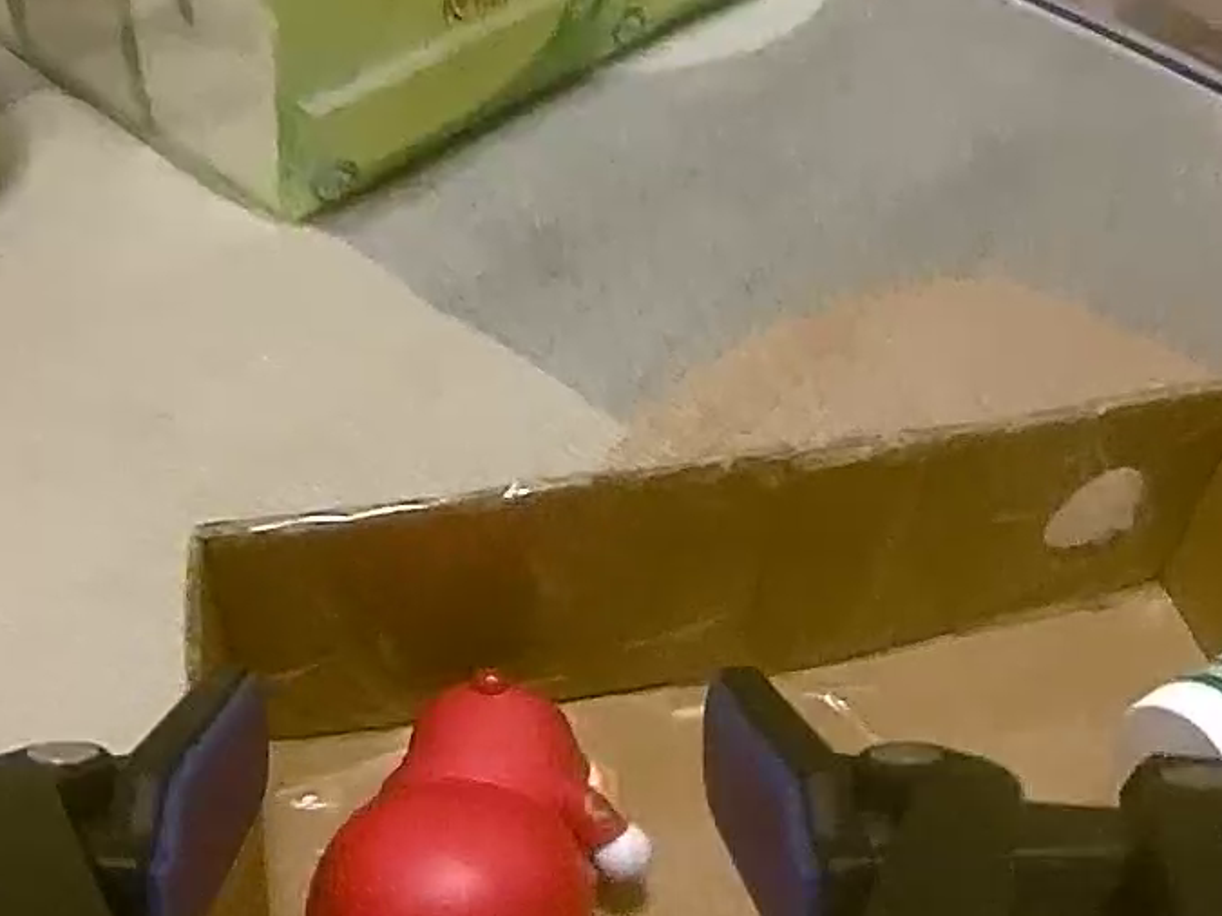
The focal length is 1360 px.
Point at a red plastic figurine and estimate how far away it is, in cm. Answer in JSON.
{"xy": [460, 904], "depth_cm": 18.8}
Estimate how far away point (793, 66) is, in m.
0.46
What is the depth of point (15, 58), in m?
0.46
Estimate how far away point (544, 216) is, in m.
0.39
